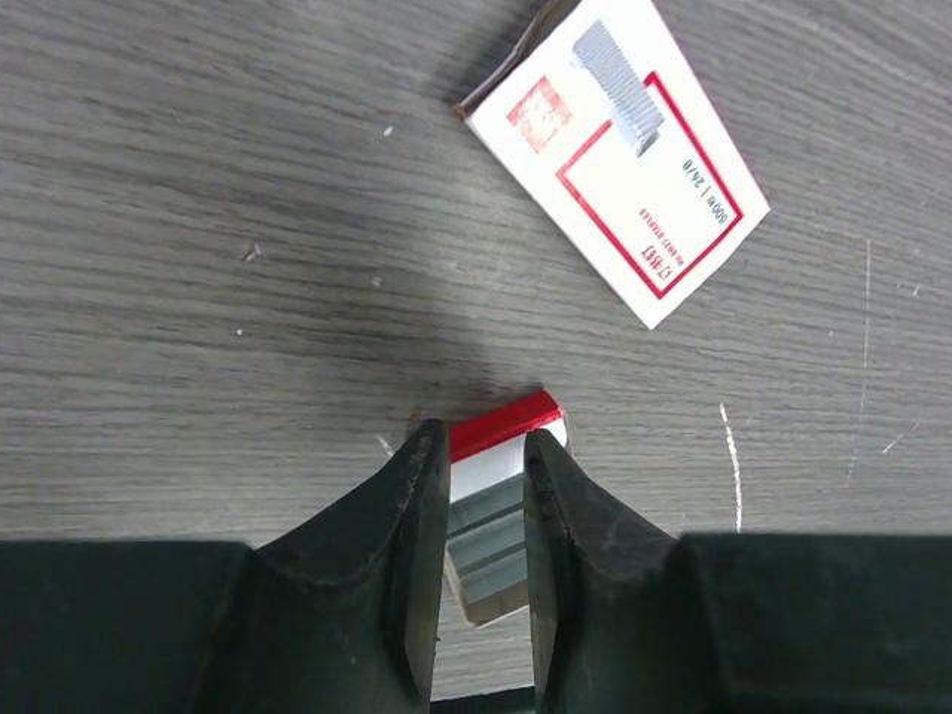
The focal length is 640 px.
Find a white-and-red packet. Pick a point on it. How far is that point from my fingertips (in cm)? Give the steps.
Where the fingertips would meet: at (480, 438), depth ≈ 14.9 cm
White-and-red packet: at (591, 112), depth ≈ 11.9 cm
Ahead = object depth − fingertip depth = 11.9 − 14.9 = -3.0 cm
Right of the fingertips ≈ 2.1 cm
Down from the fingertips ≈ -6.4 cm
Straight-line distance = √(ahead² + right² + down²) = √((-3.0)² + 2.1² + (-6.4)²) = 7.4 cm
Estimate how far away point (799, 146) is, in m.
0.156
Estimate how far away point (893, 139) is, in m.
0.166
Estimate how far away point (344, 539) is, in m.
0.079
